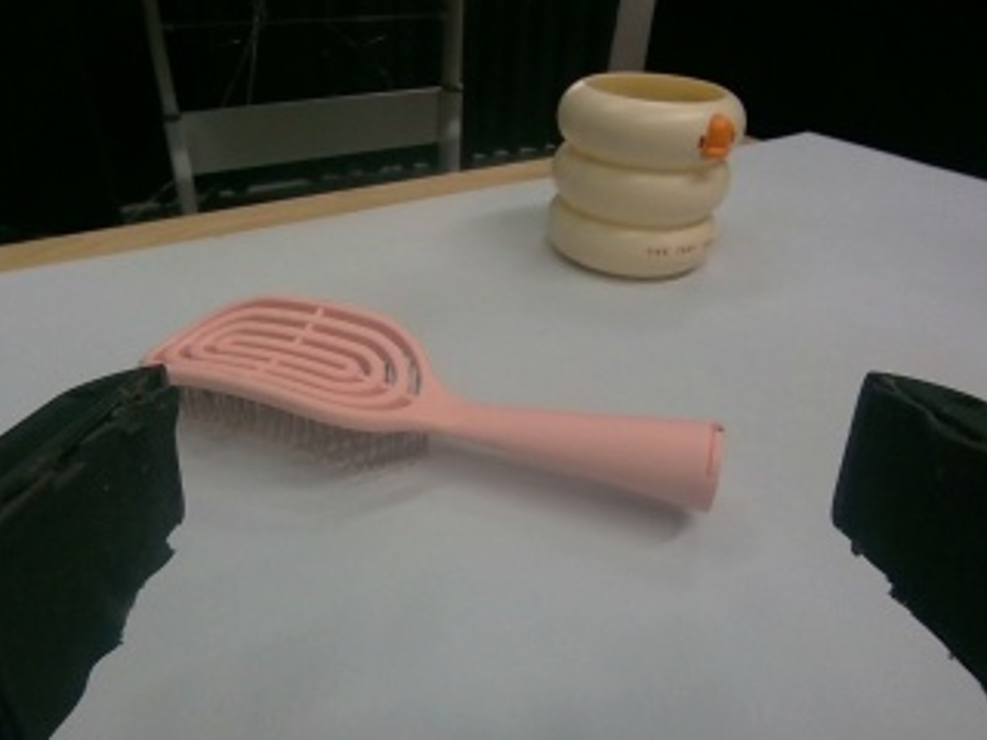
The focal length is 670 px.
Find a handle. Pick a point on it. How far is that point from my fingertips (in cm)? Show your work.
Where the fingertips would meet: at (501, 415), depth ≈ 11.4 cm
Handle: at (649, 454), depth ≈ 22.1 cm
Ahead = object depth - fingertip depth = 22.1 - 11.4 = 10.7 cm
Right of the fingertips ≈ 5.8 cm
Down from the fingertips ≈ 2.0 cm
Distance = √(ahead² + right² + down²) = √(10.7² + 5.8² + 2.0²) = 12.3 cm
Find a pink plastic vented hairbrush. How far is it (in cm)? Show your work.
Position in the image: (300, 365)
Edge pixels: (182, 330), (711, 500)
Apparent size = √((711 - 182)² + (500 - 330)²) = 556 px
Actual size ≈ 21.5 cm
Distance = focal length · actual size / apparent size = 670 · 21.5 / 556 = 25.9 cm
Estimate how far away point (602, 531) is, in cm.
23.2
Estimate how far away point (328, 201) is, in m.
0.543
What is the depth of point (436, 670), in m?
0.188
